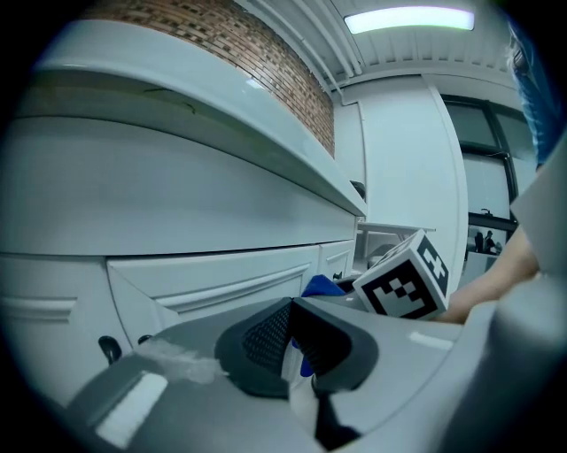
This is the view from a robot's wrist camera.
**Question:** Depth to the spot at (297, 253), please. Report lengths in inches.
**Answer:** 8.3 in.

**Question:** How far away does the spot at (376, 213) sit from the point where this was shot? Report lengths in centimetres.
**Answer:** 116.1 cm.

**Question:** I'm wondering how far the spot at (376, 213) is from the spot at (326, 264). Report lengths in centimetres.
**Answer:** 118.7 cm.

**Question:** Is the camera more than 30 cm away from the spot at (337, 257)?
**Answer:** Yes.

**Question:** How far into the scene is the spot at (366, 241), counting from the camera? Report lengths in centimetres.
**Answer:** 116.1 cm.

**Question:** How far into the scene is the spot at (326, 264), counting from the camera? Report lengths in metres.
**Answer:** 0.304 m.

